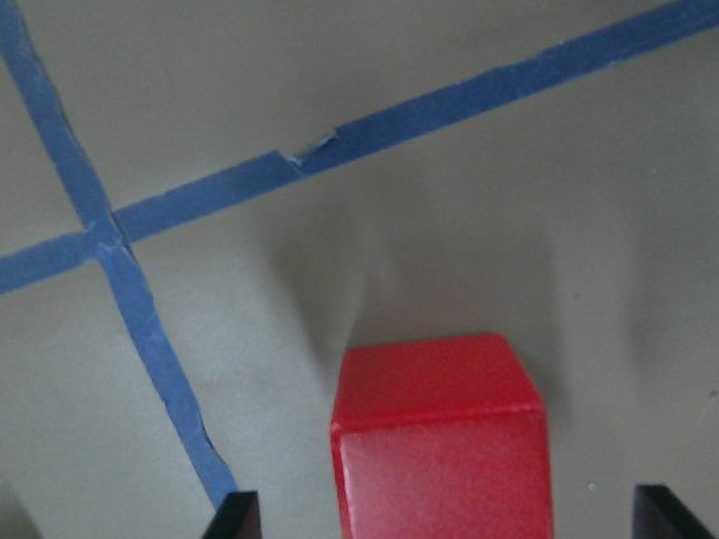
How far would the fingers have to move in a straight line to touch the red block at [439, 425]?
around 0.036 metres

